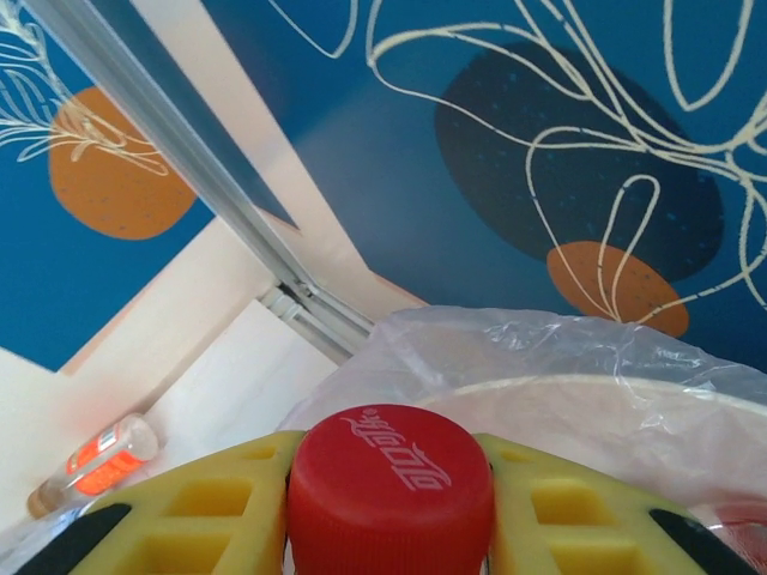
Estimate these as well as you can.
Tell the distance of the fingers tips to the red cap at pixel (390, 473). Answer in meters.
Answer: 0.025 meters
